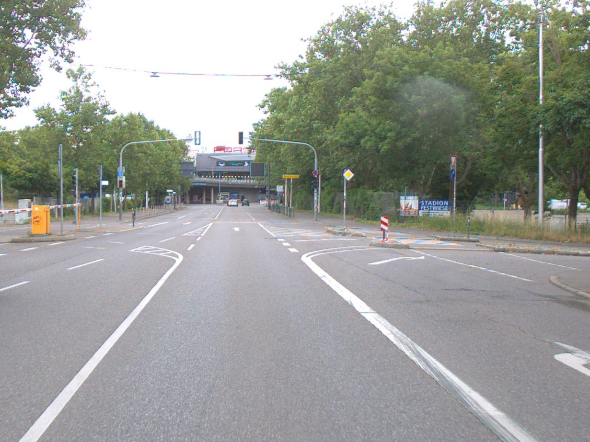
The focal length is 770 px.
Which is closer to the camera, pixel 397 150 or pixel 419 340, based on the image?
pixel 419 340

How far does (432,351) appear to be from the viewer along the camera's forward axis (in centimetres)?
808

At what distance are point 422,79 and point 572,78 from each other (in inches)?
352

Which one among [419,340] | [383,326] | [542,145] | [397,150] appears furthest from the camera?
[397,150]

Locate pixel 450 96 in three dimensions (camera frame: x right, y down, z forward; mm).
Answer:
(9180, -7024, 46156)

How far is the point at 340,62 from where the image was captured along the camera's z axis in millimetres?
64699

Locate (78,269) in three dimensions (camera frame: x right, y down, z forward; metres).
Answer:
(-4.82, 1.04, 17.01)

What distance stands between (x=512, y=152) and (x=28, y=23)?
3170 centimetres

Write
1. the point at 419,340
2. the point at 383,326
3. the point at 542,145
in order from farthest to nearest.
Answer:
the point at 542,145, the point at 383,326, the point at 419,340

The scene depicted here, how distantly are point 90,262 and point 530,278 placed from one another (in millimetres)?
10284

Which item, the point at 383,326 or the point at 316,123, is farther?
the point at 316,123

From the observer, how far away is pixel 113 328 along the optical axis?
917 centimetres

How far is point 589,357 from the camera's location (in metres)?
8.07

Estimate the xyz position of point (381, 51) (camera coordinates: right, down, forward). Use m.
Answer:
(6.64, -12.50, 59.94)

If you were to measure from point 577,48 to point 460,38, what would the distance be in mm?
28744

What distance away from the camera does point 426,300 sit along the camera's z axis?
40.4 ft

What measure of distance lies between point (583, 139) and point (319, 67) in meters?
29.9

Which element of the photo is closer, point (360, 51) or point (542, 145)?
point (542, 145)

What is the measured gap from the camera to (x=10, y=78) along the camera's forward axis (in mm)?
31471

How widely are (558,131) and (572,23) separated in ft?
26.6

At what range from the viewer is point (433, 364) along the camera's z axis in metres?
7.52

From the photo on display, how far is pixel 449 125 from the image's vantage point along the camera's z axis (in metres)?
48.8

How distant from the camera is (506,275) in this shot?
17645mm
